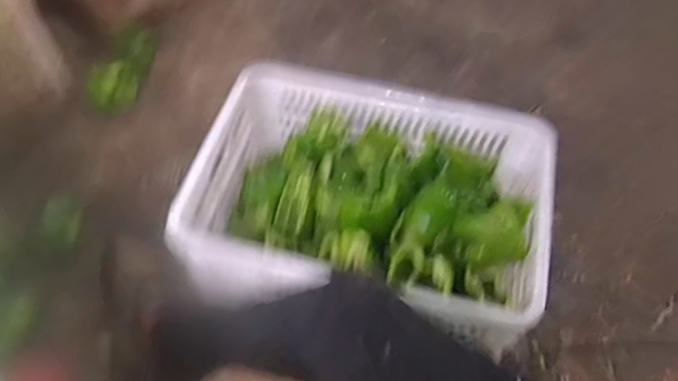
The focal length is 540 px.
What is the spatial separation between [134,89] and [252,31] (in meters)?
0.372

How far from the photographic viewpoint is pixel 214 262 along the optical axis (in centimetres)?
81.0

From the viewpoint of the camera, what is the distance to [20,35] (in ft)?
3.632

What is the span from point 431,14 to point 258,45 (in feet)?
1.556

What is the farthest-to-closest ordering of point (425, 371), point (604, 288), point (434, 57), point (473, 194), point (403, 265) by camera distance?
point (434, 57) > point (604, 288) > point (473, 194) > point (403, 265) > point (425, 371)

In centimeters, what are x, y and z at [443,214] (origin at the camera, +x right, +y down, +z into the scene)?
(15.9, 3.7, 81.2)

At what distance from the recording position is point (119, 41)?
4.678 feet

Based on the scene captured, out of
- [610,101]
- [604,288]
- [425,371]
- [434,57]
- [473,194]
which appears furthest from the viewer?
[434,57]

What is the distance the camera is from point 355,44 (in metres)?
1.484

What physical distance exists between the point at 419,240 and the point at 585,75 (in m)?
0.666

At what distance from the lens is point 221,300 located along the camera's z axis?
842 mm

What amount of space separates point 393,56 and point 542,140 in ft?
2.270

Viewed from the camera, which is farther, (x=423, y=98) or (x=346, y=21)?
(x=346, y=21)

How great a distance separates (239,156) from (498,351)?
542 millimetres

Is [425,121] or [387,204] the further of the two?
[425,121]

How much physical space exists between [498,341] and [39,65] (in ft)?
3.490

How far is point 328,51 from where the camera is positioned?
147.5 cm

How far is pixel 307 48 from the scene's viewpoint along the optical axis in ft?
4.853

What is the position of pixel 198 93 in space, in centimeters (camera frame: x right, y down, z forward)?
(-36.2, -24.9, 138.0)

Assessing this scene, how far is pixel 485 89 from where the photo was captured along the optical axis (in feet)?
4.765

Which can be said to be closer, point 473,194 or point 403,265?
point 403,265

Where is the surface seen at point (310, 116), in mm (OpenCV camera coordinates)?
(-52, -136, 988)

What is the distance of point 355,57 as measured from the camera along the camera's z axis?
4.866 feet
